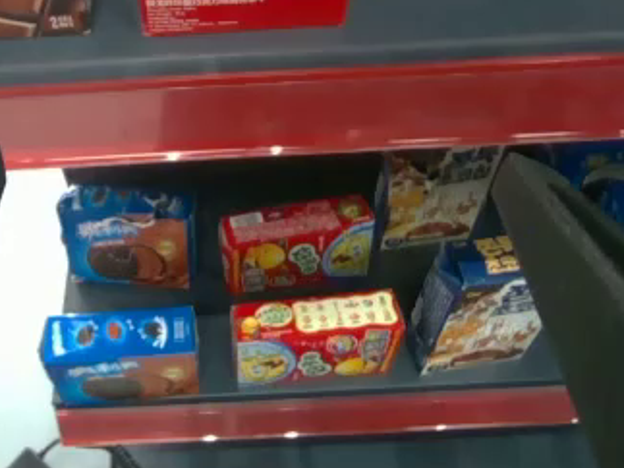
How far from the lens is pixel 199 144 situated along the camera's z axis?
285 mm

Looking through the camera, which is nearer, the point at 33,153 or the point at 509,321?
the point at 33,153

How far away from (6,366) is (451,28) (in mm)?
992

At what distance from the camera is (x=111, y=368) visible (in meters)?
0.527

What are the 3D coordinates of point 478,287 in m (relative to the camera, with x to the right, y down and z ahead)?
(0.126, 0.041, 0.526)

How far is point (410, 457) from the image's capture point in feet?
3.046

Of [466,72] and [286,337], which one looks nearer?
[466,72]

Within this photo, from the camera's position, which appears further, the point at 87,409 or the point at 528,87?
the point at 87,409

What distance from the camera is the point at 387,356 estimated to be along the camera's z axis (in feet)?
1.919

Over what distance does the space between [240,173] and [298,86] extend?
353 mm

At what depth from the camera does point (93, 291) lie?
62.0 centimetres

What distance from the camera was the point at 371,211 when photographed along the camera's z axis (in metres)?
0.610

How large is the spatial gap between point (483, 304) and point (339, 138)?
291 mm

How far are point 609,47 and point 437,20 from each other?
7.6 cm

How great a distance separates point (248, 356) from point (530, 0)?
359 mm

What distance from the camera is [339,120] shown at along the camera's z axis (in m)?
0.293

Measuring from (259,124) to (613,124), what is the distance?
0.542 feet

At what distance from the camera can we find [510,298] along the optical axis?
1.784 ft

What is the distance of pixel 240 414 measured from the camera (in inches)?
23.29

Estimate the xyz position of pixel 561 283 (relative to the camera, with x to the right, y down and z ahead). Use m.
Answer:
(0.040, 0.008, 0.113)

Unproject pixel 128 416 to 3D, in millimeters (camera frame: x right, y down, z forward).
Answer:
(-168, 169, 574)
